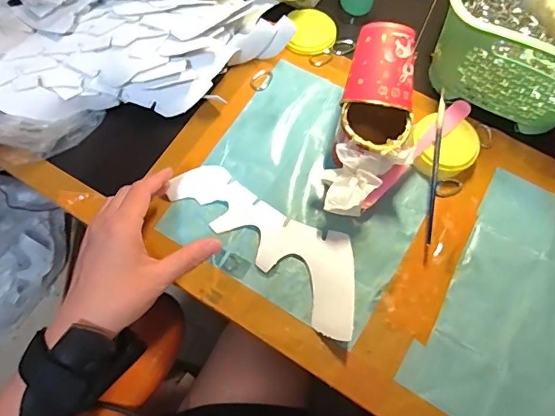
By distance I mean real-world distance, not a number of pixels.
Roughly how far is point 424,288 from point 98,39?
15.76 inches

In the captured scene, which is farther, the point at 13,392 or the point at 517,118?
the point at 517,118

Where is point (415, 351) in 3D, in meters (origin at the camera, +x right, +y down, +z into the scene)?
(0.124, 0.128, 0.411)

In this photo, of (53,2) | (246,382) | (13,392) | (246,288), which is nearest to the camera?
(13,392)

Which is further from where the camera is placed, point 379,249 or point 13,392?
point 379,249

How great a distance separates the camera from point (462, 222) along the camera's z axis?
0.456 meters

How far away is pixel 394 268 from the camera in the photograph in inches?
17.24

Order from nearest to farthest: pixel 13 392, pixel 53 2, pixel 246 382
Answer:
pixel 13 392 < pixel 53 2 < pixel 246 382

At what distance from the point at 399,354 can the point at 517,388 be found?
0.330 ft

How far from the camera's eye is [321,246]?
1.435ft

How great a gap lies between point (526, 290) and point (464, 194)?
0.106 metres

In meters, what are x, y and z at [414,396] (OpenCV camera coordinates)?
(0.118, 0.162, 0.397)

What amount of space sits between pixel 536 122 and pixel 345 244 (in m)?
0.243

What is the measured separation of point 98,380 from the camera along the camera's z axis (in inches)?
12.97

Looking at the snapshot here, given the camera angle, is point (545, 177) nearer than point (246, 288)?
No

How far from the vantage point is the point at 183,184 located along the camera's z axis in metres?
0.455

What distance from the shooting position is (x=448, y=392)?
399mm

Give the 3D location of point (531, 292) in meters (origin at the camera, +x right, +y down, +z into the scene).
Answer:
(0.239, 0.079, 0.432)

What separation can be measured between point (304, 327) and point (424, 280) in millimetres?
123

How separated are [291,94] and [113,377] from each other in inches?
13.21

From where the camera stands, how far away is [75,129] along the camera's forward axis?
470 mm

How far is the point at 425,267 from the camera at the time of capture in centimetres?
43.8

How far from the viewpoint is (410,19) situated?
61.6 cm
